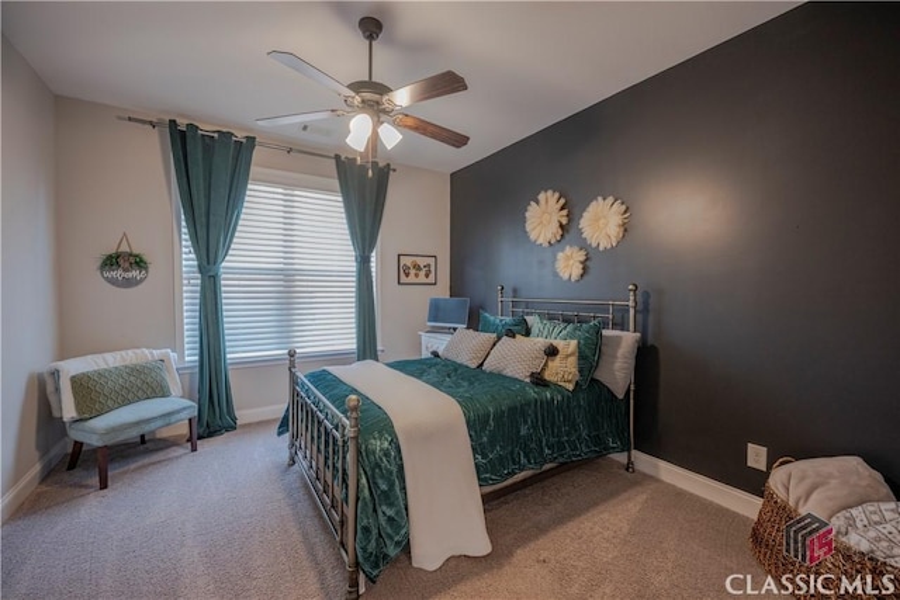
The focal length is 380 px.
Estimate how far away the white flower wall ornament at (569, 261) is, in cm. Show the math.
Edges: (571, 245), (571, 281)
Real span ≈ 31.4 cm
Span in pixels = 281 - 245 = 36 px
Depth = focal length × real span / span in pixels = 380 × 31.4 / 36 = 331.4 cm
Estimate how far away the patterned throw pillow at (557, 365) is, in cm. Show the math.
Edges: (571, 340), (571, 391)
Real span ≈ 34.8 cm
Span in pixels = 391 - 340 = 51 px
Depth = focal length × real span / span in pixels = 380 × 34.8 / 51 = 259.3 cm
